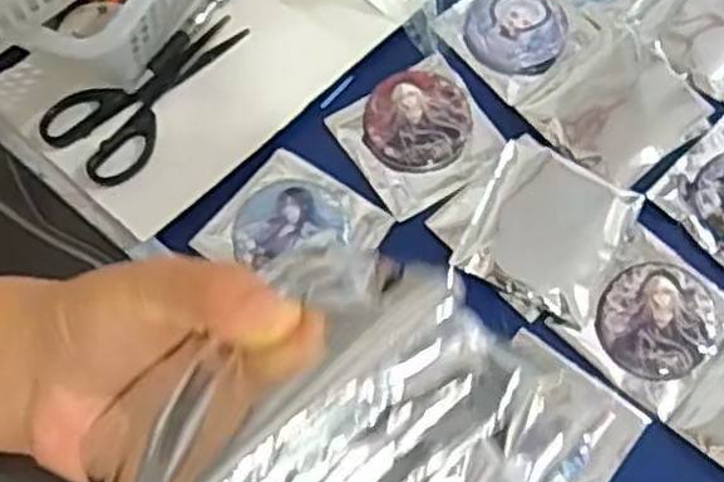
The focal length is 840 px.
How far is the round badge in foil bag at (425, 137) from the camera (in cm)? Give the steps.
Edges: (361, 174), (471, 95)
Actual size parallel to the image plane ≈ 9.2 cm
Size in the image = √((471 − 361)² + (174 − 95)²) = 135 px
Depth = focal length × actual size / size in the image = 840 × 9.2 / 135 = 57.2 cm
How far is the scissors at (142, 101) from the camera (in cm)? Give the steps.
Edges: (228, 17), (92, 182)
Actual size parallel to the image plane ≈ 14.5 cm
Size in the image = √((228 − 92)² + (182 − 17)²) = 214 px
Depth = focal length × actual size / size in the image = 840 × 14.5 / 214 = 56.9 cm
